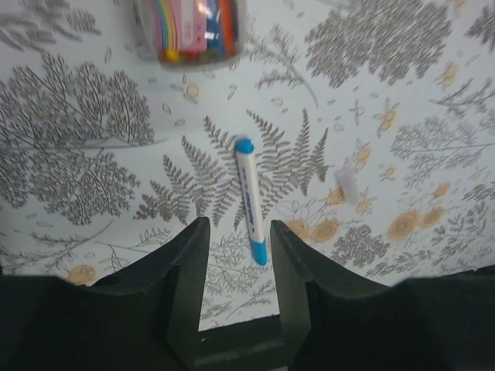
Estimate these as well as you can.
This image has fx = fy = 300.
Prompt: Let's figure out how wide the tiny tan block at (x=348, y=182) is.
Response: 17 millimeters

